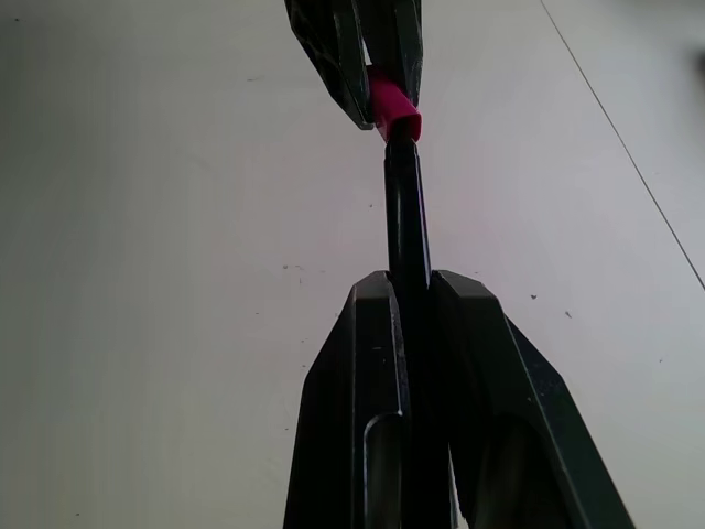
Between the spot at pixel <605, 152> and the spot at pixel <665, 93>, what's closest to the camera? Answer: the spot at pixel <605, 152>
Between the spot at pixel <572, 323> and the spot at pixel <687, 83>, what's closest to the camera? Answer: the spot at pixel <572, 323>
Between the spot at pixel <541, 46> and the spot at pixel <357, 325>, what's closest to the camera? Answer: the spot at pixel <357, 325>
